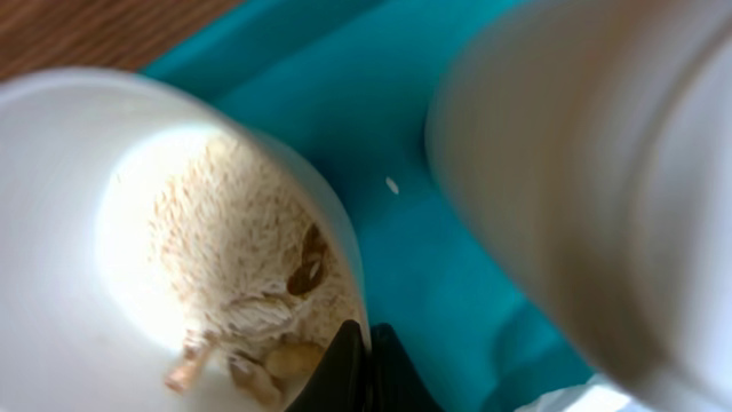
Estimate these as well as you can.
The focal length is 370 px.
(1) Estimate how far from the lens the surface at (125, 388) is.
Solution: About 11.6 cm from the camera.
(2) Is the separation between the surface at (165, 182) and the camera under 7.4 cm?
Solution: no
(3) Compute the depth of the surface at (148, 24) in camera coordinates.
Solution: About 12.1 cm.
(4) The surface at (325, 378) closer than the surface at (391, 155)?
Solution: yes
(5) How far does the camera sit from the surface at (157, 304)?
Solution: Looks like 12.7 cm.
